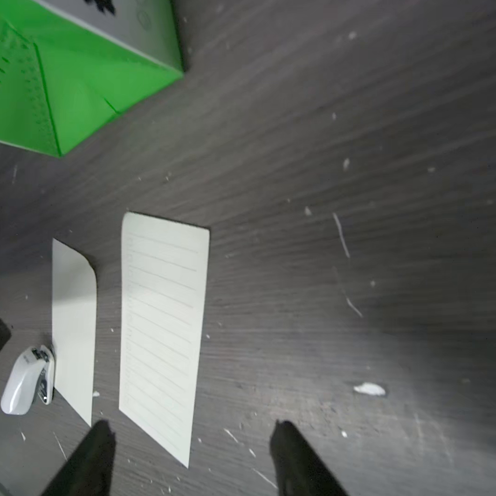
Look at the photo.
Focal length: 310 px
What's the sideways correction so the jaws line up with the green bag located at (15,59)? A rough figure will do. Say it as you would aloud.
Left by nine centimetres.
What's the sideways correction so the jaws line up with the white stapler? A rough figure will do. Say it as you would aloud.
Left by fifteen centimetres.
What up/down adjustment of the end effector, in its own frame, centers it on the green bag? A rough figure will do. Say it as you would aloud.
Up by ten centimetres.
